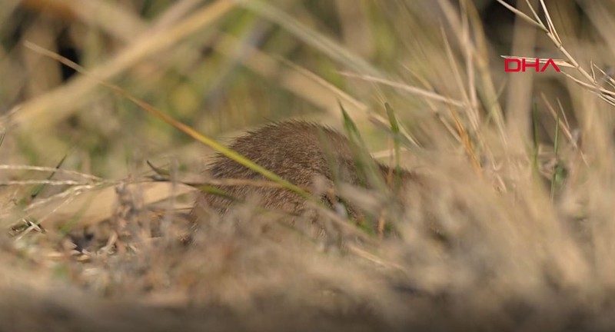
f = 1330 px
[request] The small furry animal at (291,165) from the dry grass blade at (178,126), distance?
[reply] 56 millimeters.
[request] I'd like to know which is nearer the camera: the dry grass blade at (178,126) or the point at (111,151).
[reply] The dry grass blade at (178,126).
[request] what is distance of the small furry animal at (291,165) to the camera
[reply] 626 millimeters.
[request] Please report the distance between the lens and the point at (423,272).
[reply] 496 millimeters.
[request] If I'm looking through this camera, how far away is the point at (302,139)?
[reply] 647 millimeters.
[request] Q: distance between the point at (111,151) and the point at (302,139)?
[reply] 245 millimeters.
[request] Taking depth into account, what's the distance between the point at (423,272) and the point at (280,270)?
[reply] 55 millimeters.
